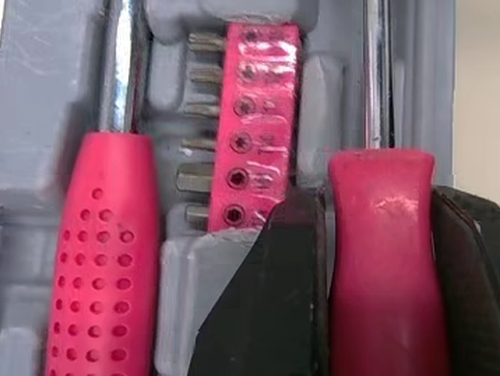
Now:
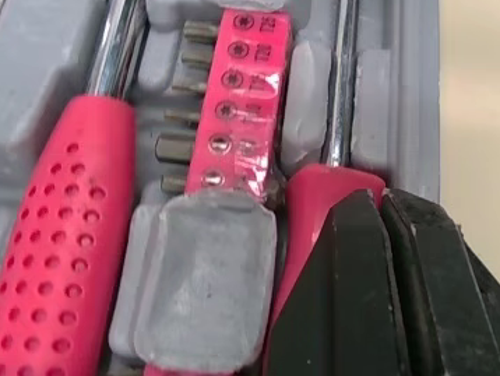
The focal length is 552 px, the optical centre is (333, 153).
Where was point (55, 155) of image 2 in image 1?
[81, 200]
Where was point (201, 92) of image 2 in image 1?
[215, 117]
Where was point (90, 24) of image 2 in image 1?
[92, 46]
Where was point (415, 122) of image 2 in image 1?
[430, 143]
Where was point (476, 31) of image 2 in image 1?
[498, 10]
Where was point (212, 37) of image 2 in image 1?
[220, 52]
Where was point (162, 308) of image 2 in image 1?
hidden
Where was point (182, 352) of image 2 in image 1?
out of view
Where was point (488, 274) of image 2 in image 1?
on the gripper
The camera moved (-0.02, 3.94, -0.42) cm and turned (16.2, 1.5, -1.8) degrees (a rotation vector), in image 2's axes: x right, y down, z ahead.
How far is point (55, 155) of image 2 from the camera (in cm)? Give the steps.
Same point in image 1: (81, 200)
Lens distortion: small
Without the rotation = (81, 200) rotated by (-16.2, -1.5, 1.8) degrees = (42, 358)
Shift in y = 358 - 155 = 203 px
Pixels from centre = 358 - 153 = 205 px
Depth = (focal length * move down - pixels from centre * move ahead) / shift = (552 * 3.94 - 205 * (-0.42)) / 203 = (2174.88 - (-86.1)) / 203 = 2260.98 / 203 = 11.1 cm
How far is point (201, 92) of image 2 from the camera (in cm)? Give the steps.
Same point in image 1: (215, 117)
Lens distortion: small
Without the rotation = (215, 117) rotated by (-16.2, -1.5, 1.8) degrees = (196, 271)
Shift in y = 271 - 92 = 179 px
Pixels from centre = 271 - 153 = 118 px
Depth = (focal length * move down - pixels from centre * move ahead) / shift = (552 * 3.94 - 118 * (-0.42)) / 179 = (2174.88 - (-49.56)) / 179 = 2224.44 / 179 = 12.4 cm
